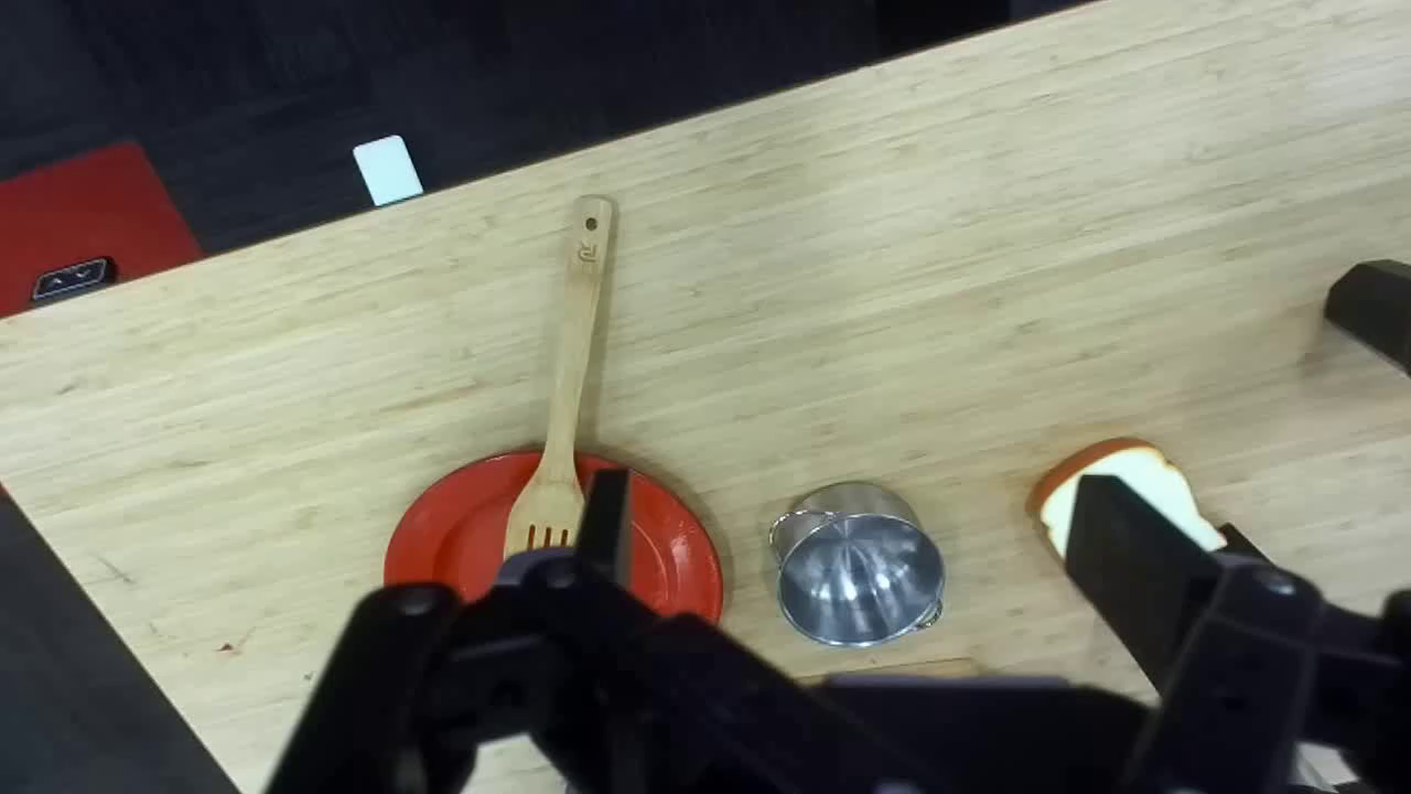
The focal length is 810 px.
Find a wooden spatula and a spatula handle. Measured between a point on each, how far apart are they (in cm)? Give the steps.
Wooden spatula: at (546, 511), depth ≈ 56.2 cm
Spatula handle: at (590, 224), depth ≈ 52.7 cm
Gap in the image plane ≈ 19.5 cm
Depth gap = 56.2 - 52.7 = 3.5 cm
Total distance = sqrt(gap in the image plane^2 + depth gap^2) = sqrt(19.5^2 + 3.5^2) = 19.8 cm
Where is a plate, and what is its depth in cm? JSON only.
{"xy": [448, 538], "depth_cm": 61.1}
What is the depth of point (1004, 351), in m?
0.569
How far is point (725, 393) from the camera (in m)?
0.581
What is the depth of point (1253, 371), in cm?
58.1
